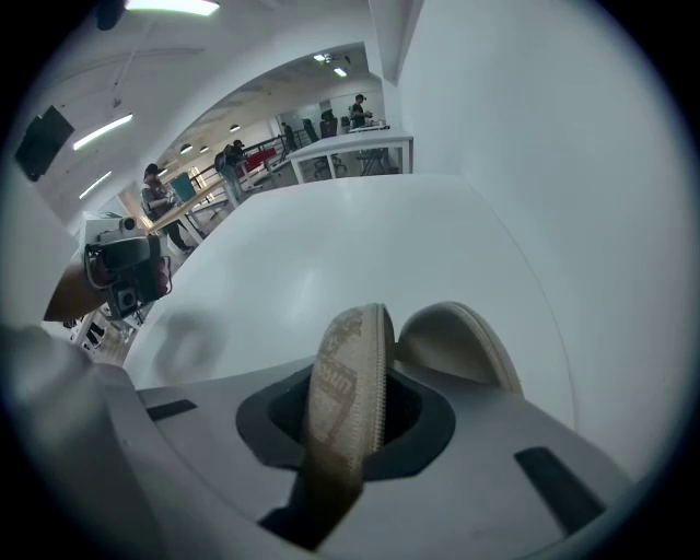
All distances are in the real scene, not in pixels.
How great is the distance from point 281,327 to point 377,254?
0.420ft

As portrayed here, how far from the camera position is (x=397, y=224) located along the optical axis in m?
0.217

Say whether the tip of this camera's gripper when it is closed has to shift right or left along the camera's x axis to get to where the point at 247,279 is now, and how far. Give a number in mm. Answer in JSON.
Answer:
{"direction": "left", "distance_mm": 128}

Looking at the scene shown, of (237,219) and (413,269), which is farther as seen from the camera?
(237,219)

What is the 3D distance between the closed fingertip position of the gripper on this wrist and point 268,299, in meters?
0.109

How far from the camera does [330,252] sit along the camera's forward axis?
0.203 metres

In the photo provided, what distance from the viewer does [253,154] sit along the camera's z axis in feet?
10.065

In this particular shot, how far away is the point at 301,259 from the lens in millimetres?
204

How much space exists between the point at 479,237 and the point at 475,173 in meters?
0.207

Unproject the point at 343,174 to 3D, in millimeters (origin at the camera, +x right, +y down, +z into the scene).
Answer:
(-115, -1962, 2879)

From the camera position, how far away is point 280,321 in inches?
5.89

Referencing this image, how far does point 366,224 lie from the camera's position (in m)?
0.229

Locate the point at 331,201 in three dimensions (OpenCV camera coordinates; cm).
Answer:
(-3.5, -14.3, 30.0)

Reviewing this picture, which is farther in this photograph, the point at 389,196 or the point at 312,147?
the point at 312,147

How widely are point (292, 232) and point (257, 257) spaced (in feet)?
0.219

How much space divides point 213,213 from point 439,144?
4759 mm

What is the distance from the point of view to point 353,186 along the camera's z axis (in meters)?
0.337

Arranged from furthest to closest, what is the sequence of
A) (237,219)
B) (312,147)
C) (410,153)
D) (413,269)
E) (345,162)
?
1. (345,162)
2. (312,147)
3. (410,153)
4. (237,219)
5. (413,269)

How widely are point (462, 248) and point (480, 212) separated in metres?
0.107

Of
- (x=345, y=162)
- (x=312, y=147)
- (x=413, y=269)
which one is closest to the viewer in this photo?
(x=413, y=269)

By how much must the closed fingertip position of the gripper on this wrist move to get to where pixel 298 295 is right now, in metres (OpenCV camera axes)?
(-0.047, -0.033, 0.061)

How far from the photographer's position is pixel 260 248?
238 millimetres

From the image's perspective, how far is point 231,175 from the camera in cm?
277.4

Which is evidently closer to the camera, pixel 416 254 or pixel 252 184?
pixel 416 254

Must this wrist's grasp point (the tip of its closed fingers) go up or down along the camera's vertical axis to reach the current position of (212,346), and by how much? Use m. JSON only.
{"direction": "down", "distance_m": 0.023}

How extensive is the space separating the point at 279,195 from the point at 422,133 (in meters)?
0.800

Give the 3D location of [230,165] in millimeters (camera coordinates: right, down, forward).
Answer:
(-2528, -2339, 2635)
